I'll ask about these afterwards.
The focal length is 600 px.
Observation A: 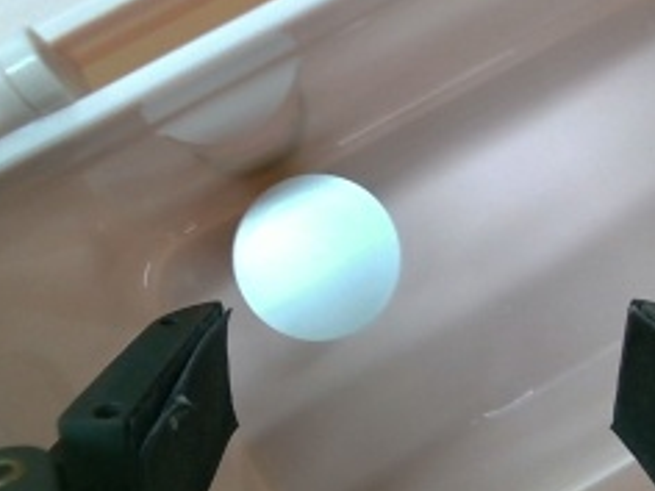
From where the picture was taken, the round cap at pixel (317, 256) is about 14.2 cm away.
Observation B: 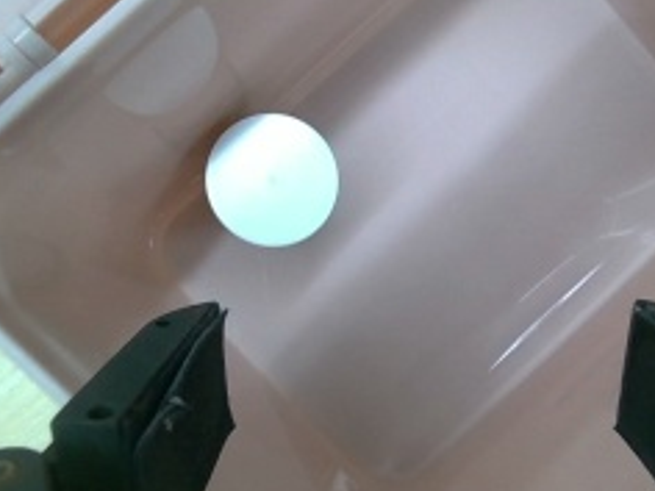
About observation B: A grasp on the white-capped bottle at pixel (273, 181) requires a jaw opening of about 4.0 cm.
